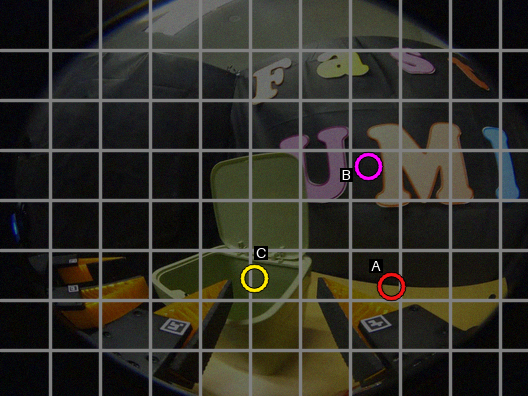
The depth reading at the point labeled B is 21 inches.
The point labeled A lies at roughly 17 inches from the camera.
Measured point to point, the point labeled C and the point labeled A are 21 inches apart.
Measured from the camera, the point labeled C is 14 inches away.
